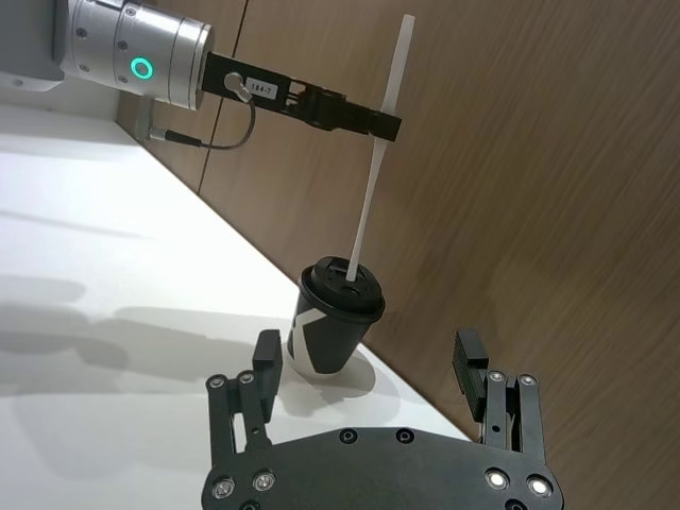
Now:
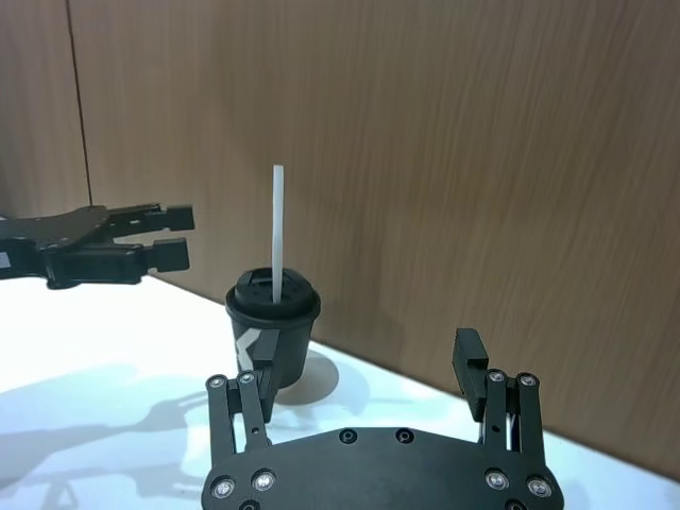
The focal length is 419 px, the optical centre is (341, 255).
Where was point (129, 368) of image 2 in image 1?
[195, 304]
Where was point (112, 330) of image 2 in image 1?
[189, 266]
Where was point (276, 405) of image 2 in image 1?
[311, 387]
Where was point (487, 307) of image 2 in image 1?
[545, 371]
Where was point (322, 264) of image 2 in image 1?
[396, 273]
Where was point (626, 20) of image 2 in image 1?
out of view
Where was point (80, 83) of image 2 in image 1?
[236, 43]
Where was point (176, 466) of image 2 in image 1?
hidden
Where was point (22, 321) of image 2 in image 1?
[122, 232]
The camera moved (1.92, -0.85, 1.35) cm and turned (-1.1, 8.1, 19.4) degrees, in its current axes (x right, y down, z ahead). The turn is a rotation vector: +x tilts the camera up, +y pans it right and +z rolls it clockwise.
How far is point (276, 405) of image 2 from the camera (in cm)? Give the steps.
Match in image 1: (311, 387)
Lens distortion: small
With the camera's turn undone = (311, 387) rotated by (1.1, -8.1, -19.4) degrees = (297, 392)
Shift in x = 297 - 276 = 21 px
Pixels from centre = 297 - 341 = -44 px
Depth = (focal length × move right - pixels from centre × move ahead) / shift = (419 × 1.92 - (-44) × 1.35) / 21 = (804.48 - (-59.4)) / 21 = 863.88 / 21 = 41.1 cm
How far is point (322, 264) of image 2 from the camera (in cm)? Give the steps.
Match in image 1: (396, 273)
Lens distortion: small
With the camera's turn undone = (396, 273) rotated by (1.1, -8.1, -19.4) degrees = (339, 256)
Shift in x = 339 - 322 = 17 px
Pixels from centre = 339 - 341 = -2 px
Depth = (focal length × move right - pixels from centre × move ahead) / shift = (419 × 1.92 - (-2) × 1.35) / 17 = (804.48 - (-2.7)) / 17 = 807.18 / 17 = 47.5 cm
